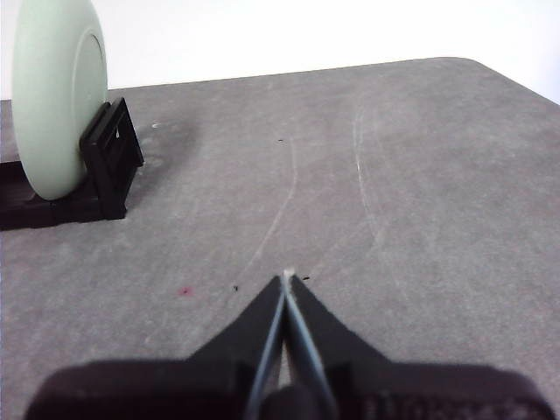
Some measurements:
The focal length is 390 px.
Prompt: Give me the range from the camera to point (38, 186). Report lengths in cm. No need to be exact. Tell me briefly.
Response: Point (38, 186) sits about 32 cm away.

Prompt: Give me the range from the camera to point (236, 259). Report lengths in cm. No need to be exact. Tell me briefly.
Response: Point (236, 259) sits about 32 cm away.

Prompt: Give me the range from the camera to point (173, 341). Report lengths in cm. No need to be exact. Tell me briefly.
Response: Point (173, 341) sits about 26 cm away.

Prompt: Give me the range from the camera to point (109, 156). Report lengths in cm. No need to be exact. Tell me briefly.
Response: Point (109, 156) sits about 37 cm away.

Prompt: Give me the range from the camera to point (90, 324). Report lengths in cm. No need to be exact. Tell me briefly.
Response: Point (90, 324) sits about 27 cm away.

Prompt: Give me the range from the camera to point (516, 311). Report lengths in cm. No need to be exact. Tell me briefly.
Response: Point (516, 311) sits about 26 cm away.

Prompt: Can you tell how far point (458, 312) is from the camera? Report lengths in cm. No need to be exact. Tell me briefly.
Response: The camera is 26 cm from point (458, 312).

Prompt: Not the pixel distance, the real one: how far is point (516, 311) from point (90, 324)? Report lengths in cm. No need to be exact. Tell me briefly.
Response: I'd say 28 cm.

